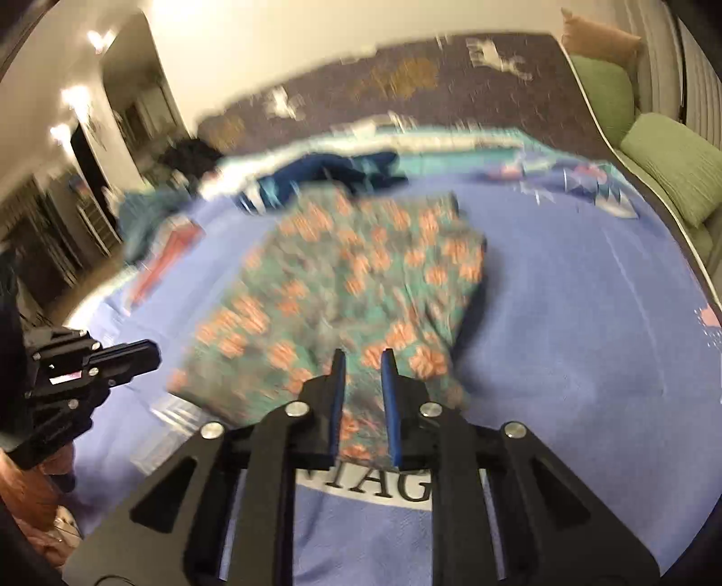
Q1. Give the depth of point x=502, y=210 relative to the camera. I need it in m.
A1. 0.300 metres from the camera.

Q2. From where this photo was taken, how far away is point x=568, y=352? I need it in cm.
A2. Its depth is about 15.7 centimetres.

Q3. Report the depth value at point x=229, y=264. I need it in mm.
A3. It's about 355 millimetres away.

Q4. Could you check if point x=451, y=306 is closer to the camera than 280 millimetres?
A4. yes

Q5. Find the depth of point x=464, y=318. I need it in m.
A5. Looks like 0.203 metres.

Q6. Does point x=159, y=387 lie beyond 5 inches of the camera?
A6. yes

